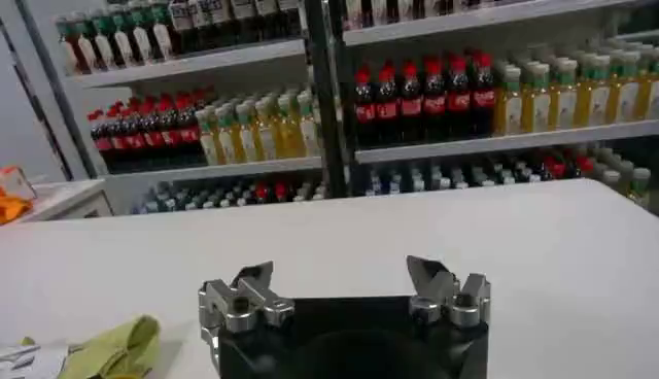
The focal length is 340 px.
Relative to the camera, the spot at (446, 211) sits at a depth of 53.7 centimetres.
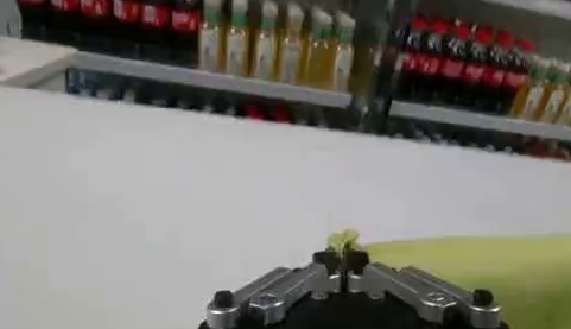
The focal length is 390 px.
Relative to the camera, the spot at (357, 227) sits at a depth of 37.3 centimetres.
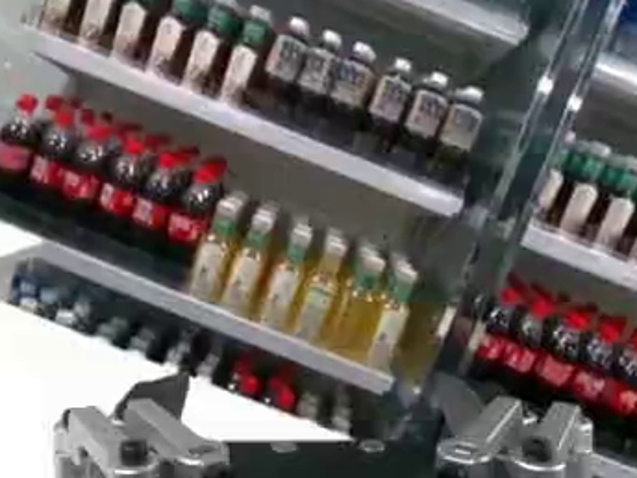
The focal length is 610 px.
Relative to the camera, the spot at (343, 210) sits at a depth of 143.1 centimetres.
